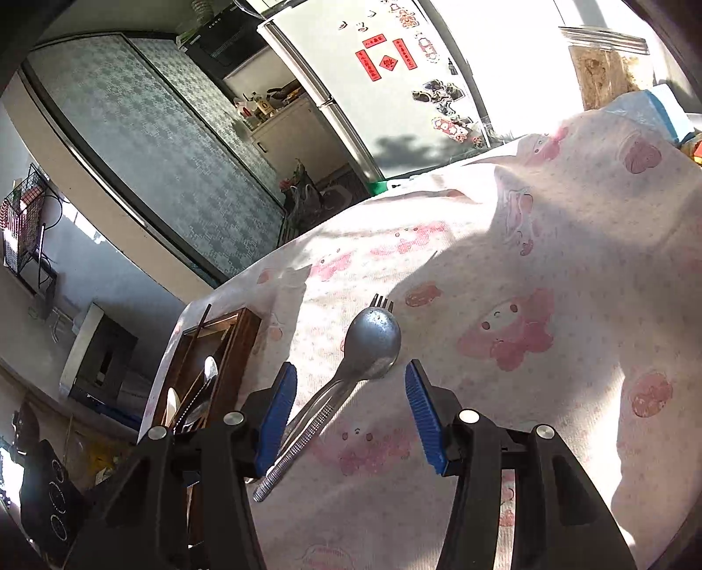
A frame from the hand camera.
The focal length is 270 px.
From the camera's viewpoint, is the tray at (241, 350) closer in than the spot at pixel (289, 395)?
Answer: No.
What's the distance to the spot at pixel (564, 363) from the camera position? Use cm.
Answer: 11
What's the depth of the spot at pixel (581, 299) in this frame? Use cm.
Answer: 11
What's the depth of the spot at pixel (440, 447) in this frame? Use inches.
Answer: 3
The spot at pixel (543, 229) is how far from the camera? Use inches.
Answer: 5
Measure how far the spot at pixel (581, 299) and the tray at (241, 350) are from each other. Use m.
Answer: 0.31
